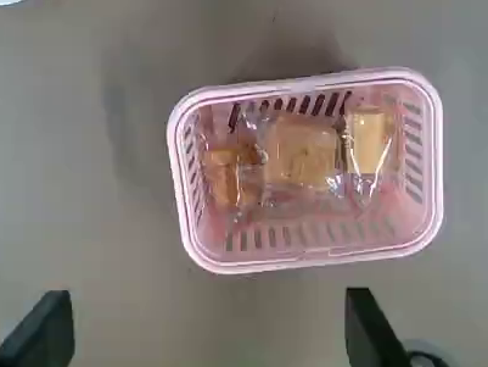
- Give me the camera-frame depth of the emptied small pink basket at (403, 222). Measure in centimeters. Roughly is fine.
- 55 cm.
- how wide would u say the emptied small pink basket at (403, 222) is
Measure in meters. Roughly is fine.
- 0.27 m.
